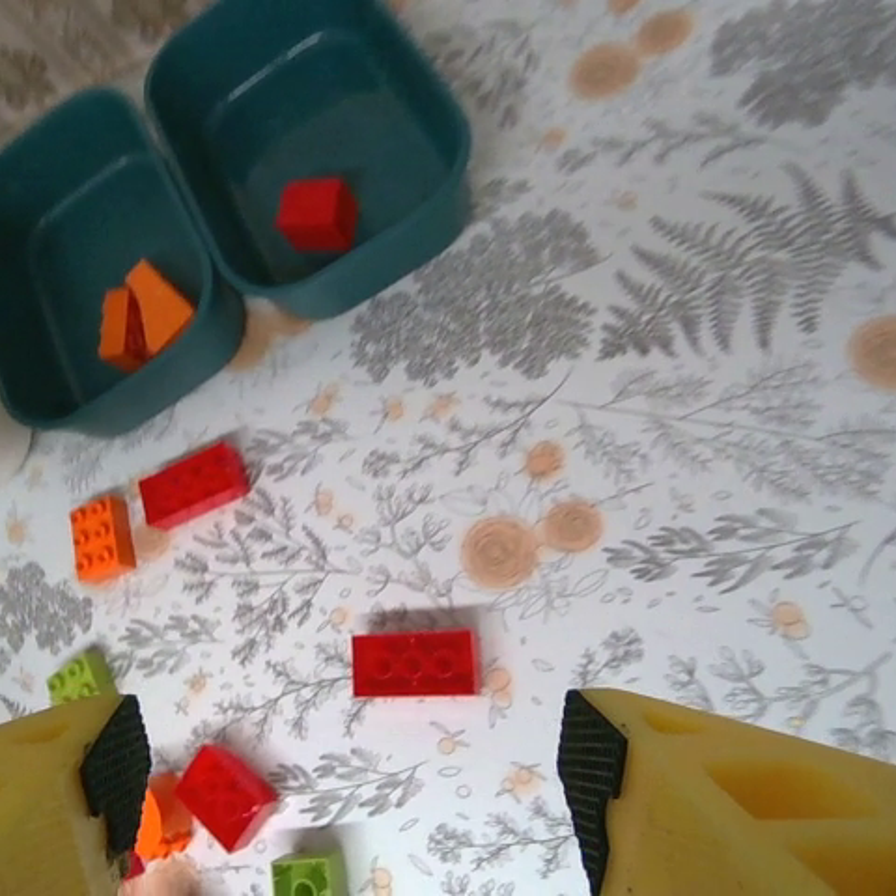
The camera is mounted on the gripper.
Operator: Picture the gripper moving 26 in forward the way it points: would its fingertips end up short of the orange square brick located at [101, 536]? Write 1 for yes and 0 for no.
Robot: 0
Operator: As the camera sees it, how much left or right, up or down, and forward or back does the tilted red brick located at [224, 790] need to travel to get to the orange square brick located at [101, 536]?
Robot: Left by 3.5 in, then up by 5.0 in, then forward by 2.9 in
